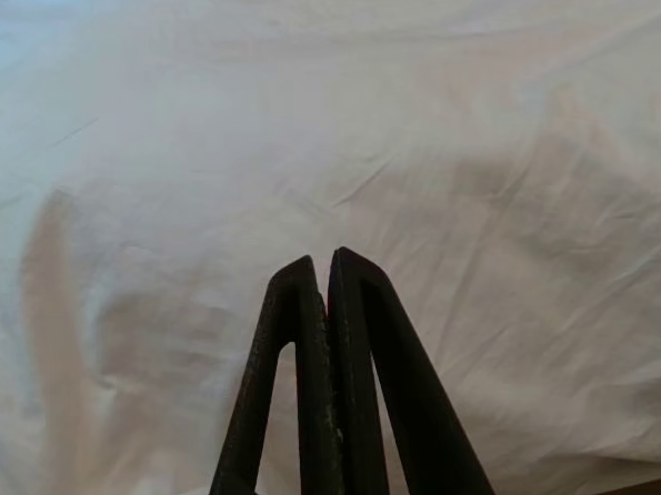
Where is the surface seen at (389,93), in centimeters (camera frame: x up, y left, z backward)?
(7.9, -2.9, -39.2)

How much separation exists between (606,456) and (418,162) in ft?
0.616

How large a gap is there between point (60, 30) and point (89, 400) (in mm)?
245

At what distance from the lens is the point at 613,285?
38.0 cm

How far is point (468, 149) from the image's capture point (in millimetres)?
369

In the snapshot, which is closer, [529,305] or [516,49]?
[529,305]

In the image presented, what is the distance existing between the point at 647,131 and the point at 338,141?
151 millimetres

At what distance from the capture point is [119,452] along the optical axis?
0.392 meters

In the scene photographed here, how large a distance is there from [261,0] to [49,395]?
27.7cm

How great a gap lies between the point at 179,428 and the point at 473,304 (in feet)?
0.566

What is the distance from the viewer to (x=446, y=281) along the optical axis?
1.210 feet

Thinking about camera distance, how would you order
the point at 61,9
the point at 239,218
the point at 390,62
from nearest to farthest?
1. the point at 239,218
2. the point at 390,62
3. the point at 61,9

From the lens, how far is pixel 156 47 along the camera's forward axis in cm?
43.8

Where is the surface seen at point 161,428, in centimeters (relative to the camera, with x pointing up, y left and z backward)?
(-10.2, 9.5, -39.5)

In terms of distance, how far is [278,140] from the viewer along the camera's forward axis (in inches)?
14.85

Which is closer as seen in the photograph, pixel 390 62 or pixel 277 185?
pixel 277 185

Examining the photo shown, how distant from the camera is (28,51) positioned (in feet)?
1.523

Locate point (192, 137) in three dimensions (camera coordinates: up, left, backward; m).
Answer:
(0.058, 0.073, -0.383)

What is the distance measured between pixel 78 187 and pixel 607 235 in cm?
26.9

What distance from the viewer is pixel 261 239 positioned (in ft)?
1.188

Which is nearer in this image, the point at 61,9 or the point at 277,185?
the point at 277,185

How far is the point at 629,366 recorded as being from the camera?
1.279 ft

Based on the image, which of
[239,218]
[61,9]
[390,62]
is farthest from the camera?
[61,9]
